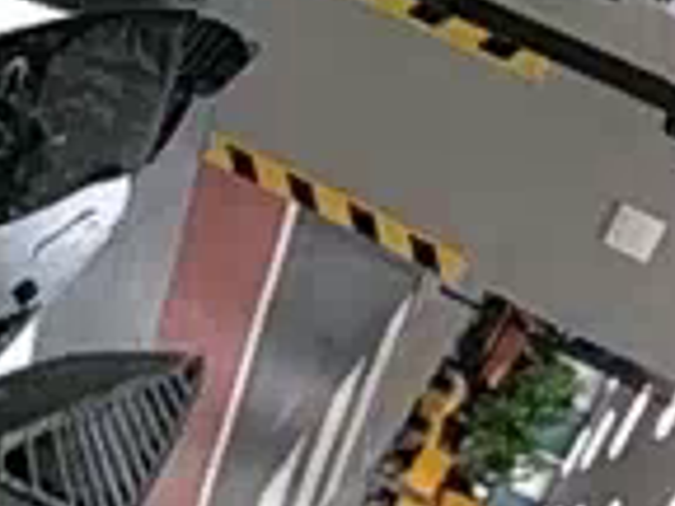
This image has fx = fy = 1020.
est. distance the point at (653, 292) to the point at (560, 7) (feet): 2.7
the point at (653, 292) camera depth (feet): 8.4
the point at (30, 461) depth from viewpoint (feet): 0.7
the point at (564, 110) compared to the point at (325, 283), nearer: point at (564, 110)
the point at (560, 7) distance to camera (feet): 8.7
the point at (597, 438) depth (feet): 29.9
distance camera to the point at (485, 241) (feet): 8.7
